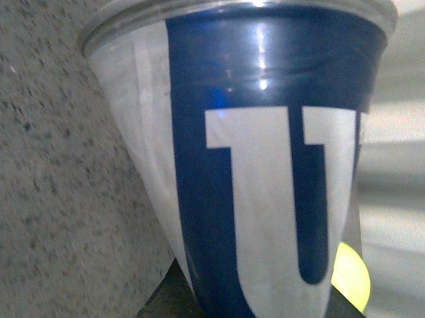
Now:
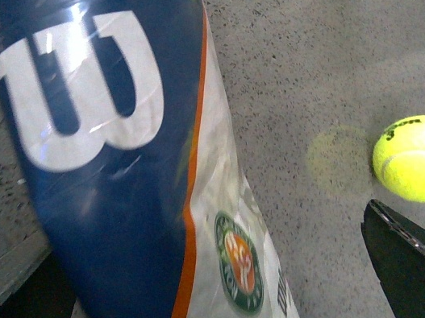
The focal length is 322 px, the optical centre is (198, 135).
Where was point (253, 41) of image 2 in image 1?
out of view
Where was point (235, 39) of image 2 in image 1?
out of view
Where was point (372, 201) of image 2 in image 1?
on the gripper
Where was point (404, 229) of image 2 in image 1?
on the gripper
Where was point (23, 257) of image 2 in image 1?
on the gripper
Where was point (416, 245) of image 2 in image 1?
on the gripper
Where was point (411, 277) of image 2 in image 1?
on the gripper
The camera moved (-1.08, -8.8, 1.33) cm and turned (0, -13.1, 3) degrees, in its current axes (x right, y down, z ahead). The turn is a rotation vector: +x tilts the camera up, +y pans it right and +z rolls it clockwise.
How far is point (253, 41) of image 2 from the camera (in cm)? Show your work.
Match in image 1: out of view, so can't triangulate
Depth: about 20.4 cm
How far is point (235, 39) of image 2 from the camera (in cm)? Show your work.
Match in image 1: out of view, so can't triangulate
Depth: about 19.5 cm
